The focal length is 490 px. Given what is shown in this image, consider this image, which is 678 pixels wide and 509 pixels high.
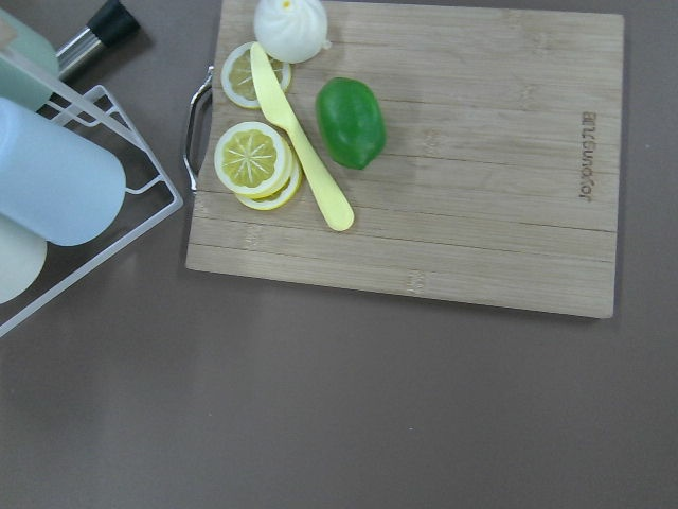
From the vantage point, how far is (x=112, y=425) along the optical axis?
40.9 centimetres

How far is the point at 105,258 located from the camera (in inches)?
16.79

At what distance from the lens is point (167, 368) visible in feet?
1.346

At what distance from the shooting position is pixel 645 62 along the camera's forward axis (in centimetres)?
39.9

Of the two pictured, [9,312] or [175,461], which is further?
[9,312]

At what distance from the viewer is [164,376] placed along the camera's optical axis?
410mm

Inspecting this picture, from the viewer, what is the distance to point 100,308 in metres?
0.424

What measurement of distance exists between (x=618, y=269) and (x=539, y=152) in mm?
109

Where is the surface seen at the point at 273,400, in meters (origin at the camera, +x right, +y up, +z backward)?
(-0.053, -0.115, -0.397)

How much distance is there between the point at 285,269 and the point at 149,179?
151mm

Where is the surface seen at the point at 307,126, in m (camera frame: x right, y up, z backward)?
(-0.027, 0.109, -0.411)

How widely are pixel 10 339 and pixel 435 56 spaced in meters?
0.440

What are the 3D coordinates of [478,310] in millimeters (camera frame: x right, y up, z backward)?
(109, -42, -389)

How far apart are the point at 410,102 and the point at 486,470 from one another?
0.969 feet

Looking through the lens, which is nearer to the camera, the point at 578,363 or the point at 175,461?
the point at 578,363

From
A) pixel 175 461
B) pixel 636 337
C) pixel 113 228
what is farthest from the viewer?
pixel 113 228

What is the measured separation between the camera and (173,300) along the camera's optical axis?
41.8 cm

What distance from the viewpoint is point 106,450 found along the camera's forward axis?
40.7 centimetres

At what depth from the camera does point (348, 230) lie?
39.6cm

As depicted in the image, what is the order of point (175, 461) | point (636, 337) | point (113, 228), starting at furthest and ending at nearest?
1. point (113, 228)
2. point (175, 461)
3. point (636, 337)

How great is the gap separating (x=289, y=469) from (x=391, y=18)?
38.0 cm

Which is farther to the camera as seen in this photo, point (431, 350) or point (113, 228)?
point (113, 228)

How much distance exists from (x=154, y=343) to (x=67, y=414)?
95 millimetres
